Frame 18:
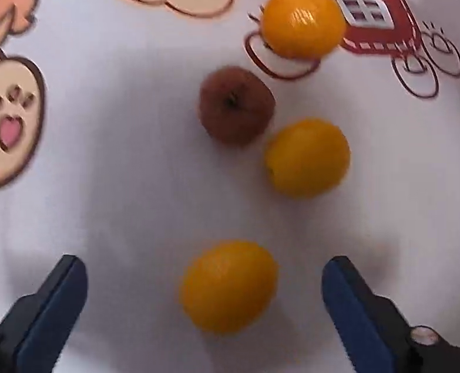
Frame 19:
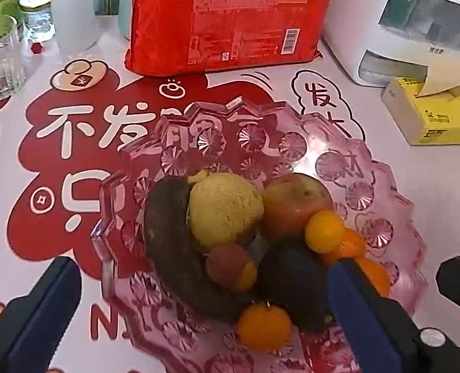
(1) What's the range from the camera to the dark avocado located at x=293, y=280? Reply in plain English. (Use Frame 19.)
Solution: That's 26.6 centimeters.
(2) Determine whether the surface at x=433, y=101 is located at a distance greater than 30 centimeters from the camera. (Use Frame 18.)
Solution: nope
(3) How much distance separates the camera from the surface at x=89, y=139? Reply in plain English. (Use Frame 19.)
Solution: Estimated at 37.0 centimeters.
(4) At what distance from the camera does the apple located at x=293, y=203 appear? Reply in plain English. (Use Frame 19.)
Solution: It's 29.9 centimeters away.
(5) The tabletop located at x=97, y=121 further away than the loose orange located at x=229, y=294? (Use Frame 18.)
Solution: yep
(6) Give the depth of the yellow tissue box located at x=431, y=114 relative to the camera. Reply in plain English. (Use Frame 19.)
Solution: I'd say 43.7 centimeters.
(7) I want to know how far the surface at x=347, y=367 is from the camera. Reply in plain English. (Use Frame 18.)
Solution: 14.6 centimeters or so.
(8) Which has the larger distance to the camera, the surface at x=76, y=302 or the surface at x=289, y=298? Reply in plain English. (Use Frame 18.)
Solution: Looks like the surface at x=289, y=298.
